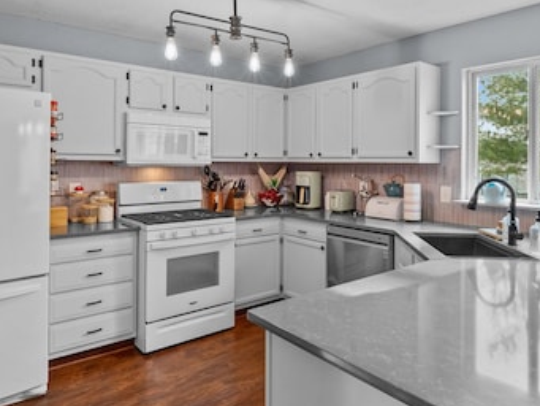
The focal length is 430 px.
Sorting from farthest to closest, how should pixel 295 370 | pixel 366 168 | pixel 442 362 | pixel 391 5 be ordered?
pixel 366 168 → pixel 391 5 → pixel 295 370 → pixel 442 362

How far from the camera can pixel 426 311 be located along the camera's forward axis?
133 cm

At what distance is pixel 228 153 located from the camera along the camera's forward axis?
412 centimetres

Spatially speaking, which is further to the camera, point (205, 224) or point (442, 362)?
point (205, 224)

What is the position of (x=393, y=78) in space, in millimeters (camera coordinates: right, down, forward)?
(1010, -1025, 3472)

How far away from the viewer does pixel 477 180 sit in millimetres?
3345

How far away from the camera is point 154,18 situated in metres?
3.16

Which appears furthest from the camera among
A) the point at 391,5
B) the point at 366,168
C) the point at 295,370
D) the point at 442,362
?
the point at 366,168

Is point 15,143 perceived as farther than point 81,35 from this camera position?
No

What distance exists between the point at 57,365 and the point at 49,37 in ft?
7.96

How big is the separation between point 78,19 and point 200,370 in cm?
272

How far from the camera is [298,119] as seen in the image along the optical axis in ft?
14.4

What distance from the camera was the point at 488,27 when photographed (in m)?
3.14

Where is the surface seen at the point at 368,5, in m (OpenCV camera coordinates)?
(0.68, -1.38, 2.91)

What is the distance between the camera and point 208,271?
346 cm

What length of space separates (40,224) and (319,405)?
2.04 meters

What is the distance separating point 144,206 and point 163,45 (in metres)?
1.49

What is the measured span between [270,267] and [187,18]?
88.8 inches

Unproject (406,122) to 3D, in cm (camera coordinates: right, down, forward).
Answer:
(109, -65, 342)

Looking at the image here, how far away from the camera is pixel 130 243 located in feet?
10.5

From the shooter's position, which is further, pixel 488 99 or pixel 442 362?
pixel 488 99

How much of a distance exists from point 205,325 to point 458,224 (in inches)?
83.4

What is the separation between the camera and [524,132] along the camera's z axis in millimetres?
3084
